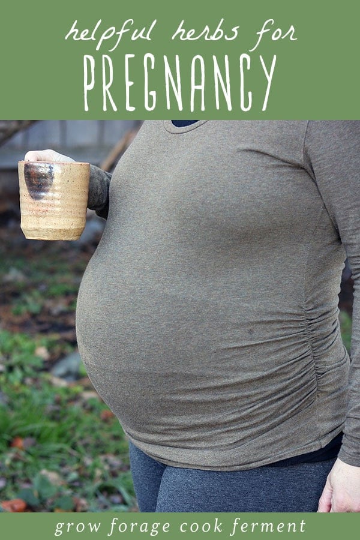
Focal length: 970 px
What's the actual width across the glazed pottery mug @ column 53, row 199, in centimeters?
9.0 cm

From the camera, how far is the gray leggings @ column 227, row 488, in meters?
1.235 m

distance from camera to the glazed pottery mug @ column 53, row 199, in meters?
1.295 m

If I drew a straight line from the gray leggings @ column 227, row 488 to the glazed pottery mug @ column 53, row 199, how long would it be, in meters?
0.440 m

